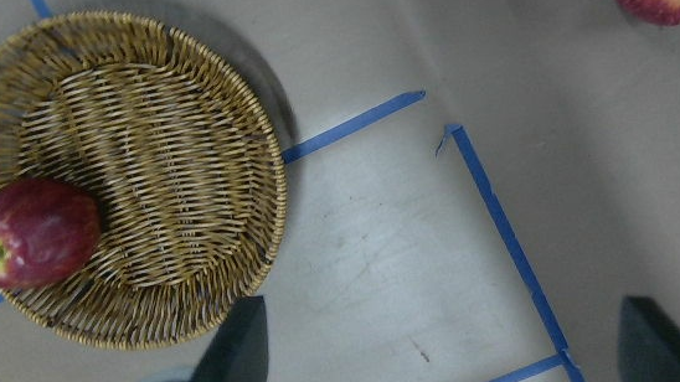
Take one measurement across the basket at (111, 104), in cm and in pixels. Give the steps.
True size ≈ 25.5 cm
Edges: (134, 16), (134, 347)
Size in the image = 347 - 16 = 331 px
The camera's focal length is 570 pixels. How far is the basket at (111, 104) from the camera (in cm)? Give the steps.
Distance from the camera = focal length × true size / size in the image = 570 × 25.5 / 331 = 43.9 cm
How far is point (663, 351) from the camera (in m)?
0.122
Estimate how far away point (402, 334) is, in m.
0.475
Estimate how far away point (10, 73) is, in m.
0.433
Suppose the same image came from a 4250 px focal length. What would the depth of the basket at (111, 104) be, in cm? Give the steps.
Distance from the camera = focal length × true size / size in the image = 4250 × 25.5 / 331 = 327.4 cm
